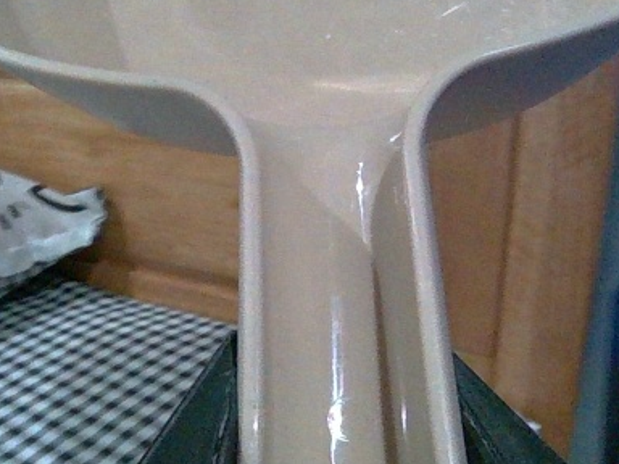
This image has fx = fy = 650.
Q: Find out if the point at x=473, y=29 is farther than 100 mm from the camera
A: Yes.
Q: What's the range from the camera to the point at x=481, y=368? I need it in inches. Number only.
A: 23.4
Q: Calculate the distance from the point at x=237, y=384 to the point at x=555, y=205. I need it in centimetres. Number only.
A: 49.1
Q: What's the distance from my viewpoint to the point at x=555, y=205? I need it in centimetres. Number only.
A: 52.9
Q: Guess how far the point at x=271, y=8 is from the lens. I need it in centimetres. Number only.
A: 18.7
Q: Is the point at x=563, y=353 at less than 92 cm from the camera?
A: Yes.
